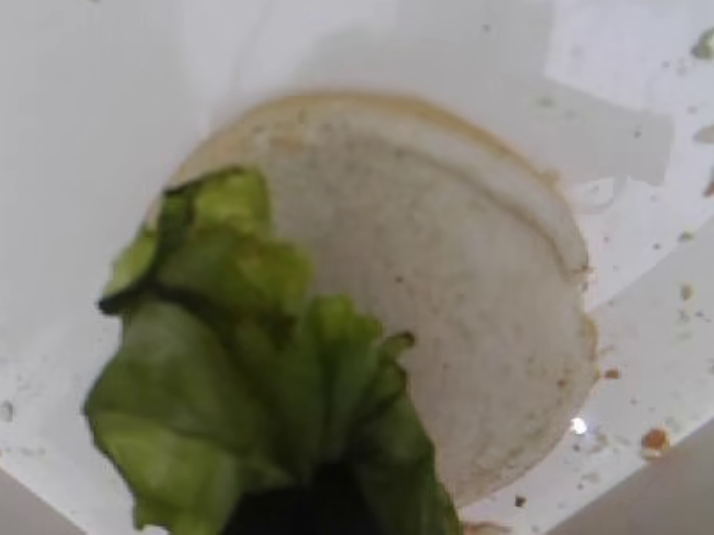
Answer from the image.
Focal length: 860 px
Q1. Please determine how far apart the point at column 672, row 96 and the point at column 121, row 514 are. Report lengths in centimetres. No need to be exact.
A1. roughly 15 centimetres

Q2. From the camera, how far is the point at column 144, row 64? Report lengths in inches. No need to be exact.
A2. roughly 7 inches

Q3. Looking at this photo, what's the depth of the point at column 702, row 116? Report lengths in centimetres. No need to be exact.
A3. roughly 16 centimetres

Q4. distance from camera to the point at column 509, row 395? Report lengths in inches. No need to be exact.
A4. roughly 7 inches

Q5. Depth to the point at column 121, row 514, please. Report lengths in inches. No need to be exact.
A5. roughly 8 inches

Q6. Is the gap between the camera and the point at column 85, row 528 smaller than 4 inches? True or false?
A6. false

